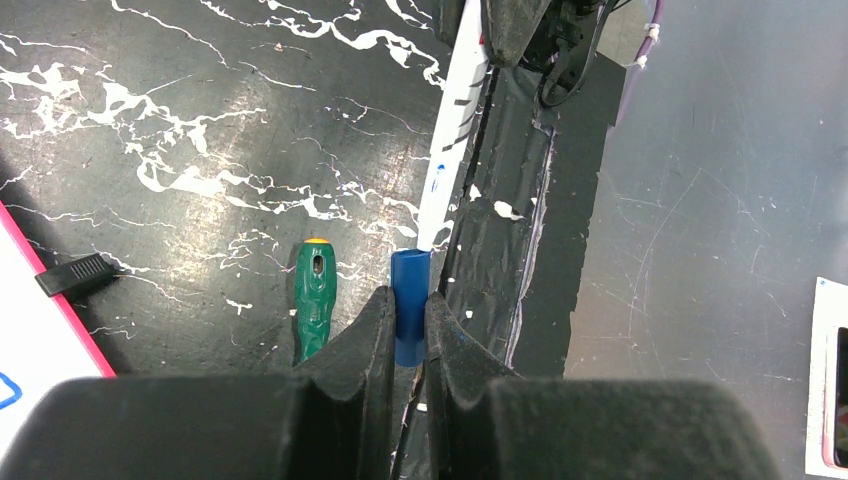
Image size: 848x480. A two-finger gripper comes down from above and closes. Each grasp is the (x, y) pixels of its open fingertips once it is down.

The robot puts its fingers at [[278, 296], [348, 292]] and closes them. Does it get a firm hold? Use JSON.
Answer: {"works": true}

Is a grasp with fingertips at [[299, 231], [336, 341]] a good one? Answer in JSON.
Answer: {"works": true}

